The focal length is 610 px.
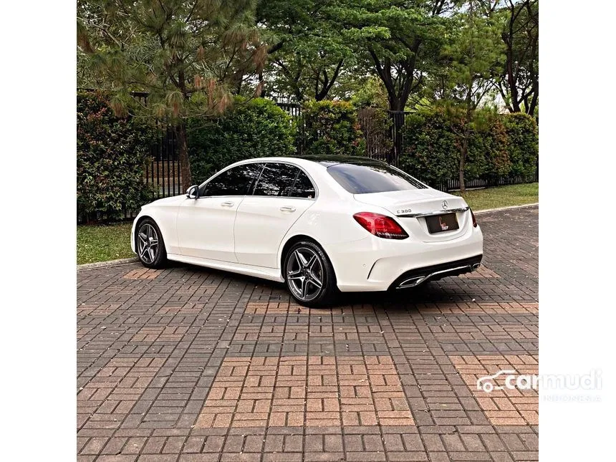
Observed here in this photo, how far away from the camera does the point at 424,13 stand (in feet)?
80.9

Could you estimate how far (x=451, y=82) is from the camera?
17641 mm

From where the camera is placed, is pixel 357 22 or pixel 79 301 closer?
pixel 79 301

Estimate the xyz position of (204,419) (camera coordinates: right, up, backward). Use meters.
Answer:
(-0.65, -1.18, -3.82)

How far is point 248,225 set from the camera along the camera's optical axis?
716cm

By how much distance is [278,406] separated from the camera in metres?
3.99

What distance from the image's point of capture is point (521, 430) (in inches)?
141

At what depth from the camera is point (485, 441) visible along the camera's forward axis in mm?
3453

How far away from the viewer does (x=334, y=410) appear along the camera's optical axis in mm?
3902

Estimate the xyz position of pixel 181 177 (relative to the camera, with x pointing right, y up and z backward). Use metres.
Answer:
(-2.87, 1.20, -13.81)

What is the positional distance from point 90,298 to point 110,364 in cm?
243

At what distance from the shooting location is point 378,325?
5.89m

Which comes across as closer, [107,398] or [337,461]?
[337,461]

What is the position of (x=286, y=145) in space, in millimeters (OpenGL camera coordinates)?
(-521, 2121, -15000)

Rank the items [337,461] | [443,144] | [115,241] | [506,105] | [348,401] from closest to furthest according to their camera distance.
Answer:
[337,461], [348,401], [115,241], [443,144], [506,105]

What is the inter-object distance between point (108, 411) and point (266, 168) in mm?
4036

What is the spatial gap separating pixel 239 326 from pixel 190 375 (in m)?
1.29

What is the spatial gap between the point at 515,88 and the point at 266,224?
2949 cm

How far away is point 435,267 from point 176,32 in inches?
301

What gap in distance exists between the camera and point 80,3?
16188mm

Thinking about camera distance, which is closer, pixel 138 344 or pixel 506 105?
pixel 138 344

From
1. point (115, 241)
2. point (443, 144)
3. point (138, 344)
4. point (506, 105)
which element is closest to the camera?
point (138, 344)

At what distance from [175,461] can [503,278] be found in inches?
220
